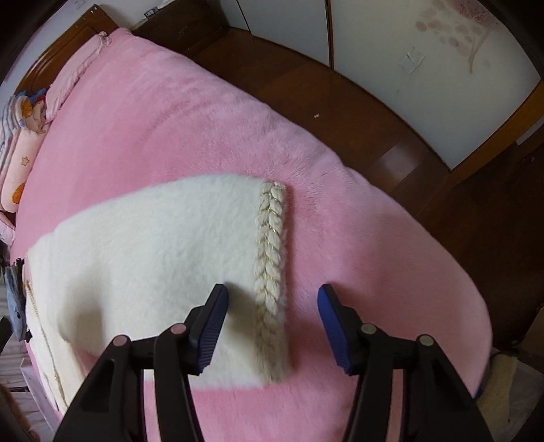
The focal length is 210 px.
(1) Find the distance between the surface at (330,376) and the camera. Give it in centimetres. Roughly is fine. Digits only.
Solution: 10
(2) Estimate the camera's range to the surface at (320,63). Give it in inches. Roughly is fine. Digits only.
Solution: 30
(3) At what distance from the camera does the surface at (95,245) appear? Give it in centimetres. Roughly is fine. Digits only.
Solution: 16
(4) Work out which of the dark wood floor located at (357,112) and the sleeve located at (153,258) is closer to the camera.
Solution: sleeve
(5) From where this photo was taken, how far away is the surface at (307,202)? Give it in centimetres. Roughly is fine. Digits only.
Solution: 13
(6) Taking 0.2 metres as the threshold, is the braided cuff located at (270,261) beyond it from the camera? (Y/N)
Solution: N.
